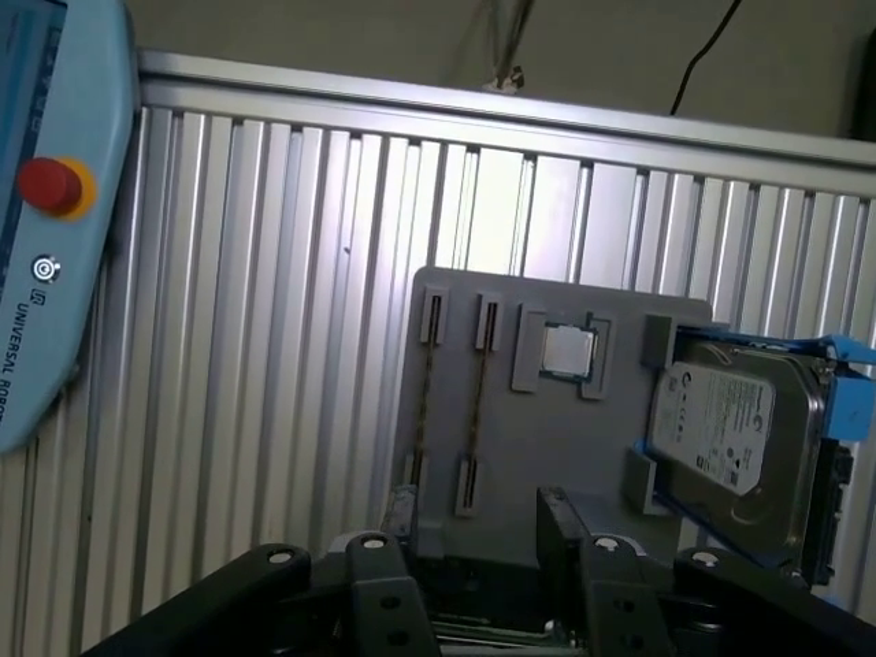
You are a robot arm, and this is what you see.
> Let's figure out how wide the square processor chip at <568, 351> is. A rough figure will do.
3 cm
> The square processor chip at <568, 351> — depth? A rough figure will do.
36 cm
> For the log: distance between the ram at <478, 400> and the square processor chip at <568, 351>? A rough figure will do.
7 cm
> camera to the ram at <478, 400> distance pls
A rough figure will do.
36 cm
